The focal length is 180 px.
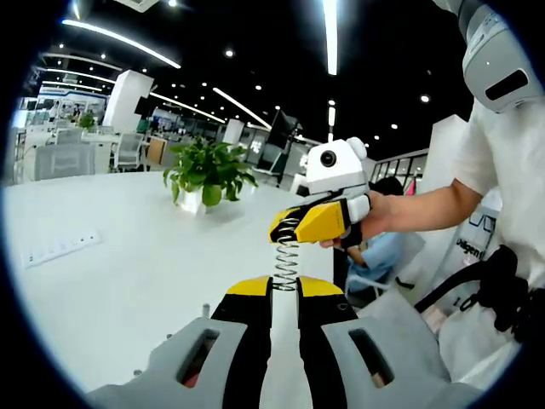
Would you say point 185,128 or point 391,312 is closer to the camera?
point 391,312

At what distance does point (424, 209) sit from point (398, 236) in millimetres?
770

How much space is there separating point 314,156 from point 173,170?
1.991ft

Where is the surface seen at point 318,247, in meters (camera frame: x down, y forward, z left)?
(0.198, 0.731, -0.156)

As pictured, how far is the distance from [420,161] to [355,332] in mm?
5252

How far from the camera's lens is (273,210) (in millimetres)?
1038

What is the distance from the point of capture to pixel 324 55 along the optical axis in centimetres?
225.6

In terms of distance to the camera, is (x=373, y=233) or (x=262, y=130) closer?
(x=373, y=233)

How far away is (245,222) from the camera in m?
0.743

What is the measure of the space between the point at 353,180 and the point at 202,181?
19.55 inches

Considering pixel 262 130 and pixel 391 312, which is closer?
pixel 391 312

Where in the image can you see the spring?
[287,258]

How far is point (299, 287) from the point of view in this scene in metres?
0.095

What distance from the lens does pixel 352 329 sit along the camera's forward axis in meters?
0.051

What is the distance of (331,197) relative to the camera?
22.1cm

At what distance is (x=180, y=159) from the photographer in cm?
60.8

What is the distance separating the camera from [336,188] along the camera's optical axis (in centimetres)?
22.3

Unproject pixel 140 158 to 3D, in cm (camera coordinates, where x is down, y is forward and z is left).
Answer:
(-70.9, 236.2, 240.2)
